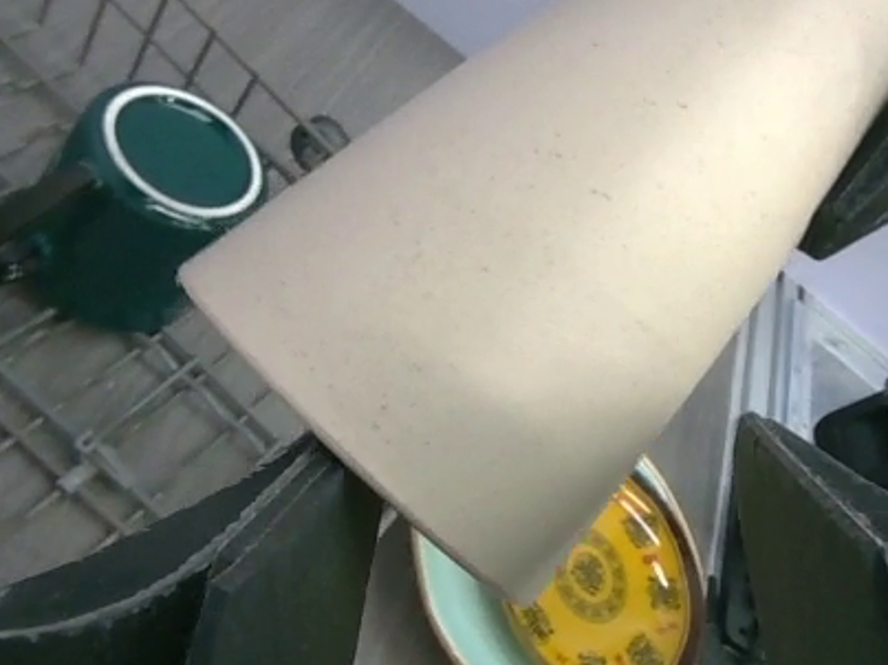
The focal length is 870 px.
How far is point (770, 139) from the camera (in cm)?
14.2
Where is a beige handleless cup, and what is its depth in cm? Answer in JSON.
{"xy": [488, 300], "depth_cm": 12.0}
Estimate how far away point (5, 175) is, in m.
0.414
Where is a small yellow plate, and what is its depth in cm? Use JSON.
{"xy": [609, 630], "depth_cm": 47.6}
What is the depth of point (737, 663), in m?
0.558
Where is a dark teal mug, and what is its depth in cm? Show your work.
Position in the image: (159, 172)
Endpoints: (43, 302), (225, 117)
Size in pixels = sqrt((225 - 43)**2 + (302 - 117)**2) = 260 px
Actual size ~ 11.7 cm
Distance = focal length * actual size / size in pixels = 870 * 11.7 / 260 = 39.1 cm
